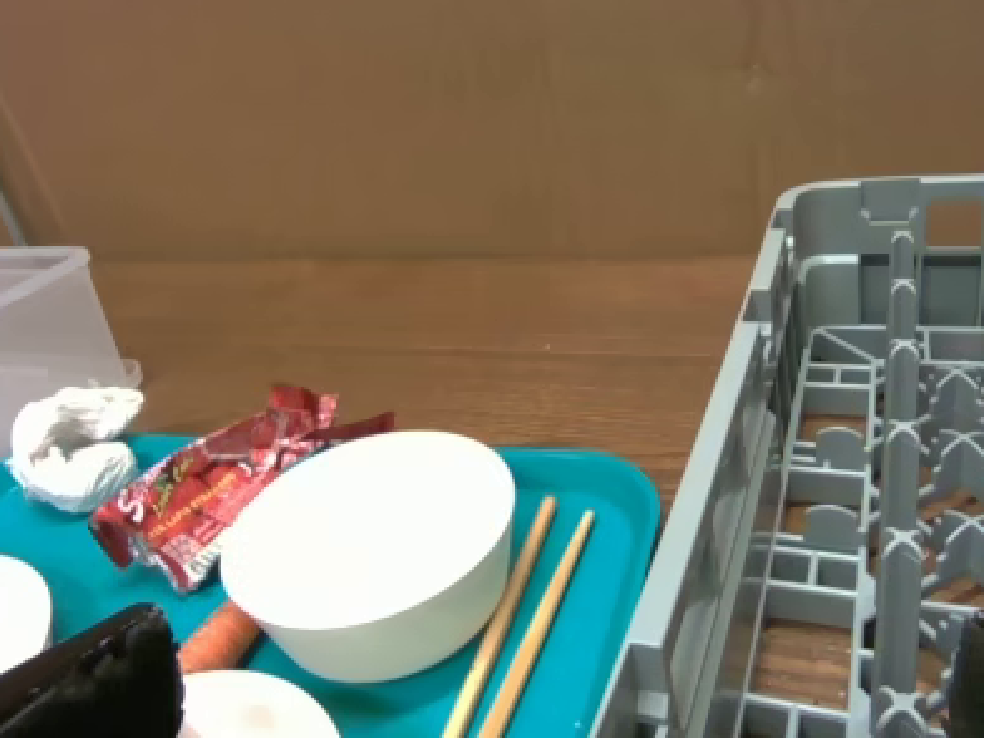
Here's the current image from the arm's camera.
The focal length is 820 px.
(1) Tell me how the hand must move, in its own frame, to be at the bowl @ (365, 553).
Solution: It's 81 mm to the left, 138 mm down and 192 mm forward in the gripper's frame.
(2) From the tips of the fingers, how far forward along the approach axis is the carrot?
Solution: Something like 169 mm.
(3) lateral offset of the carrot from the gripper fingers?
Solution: Around 138 mm to the left.
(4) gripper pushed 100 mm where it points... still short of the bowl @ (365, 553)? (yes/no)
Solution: yes
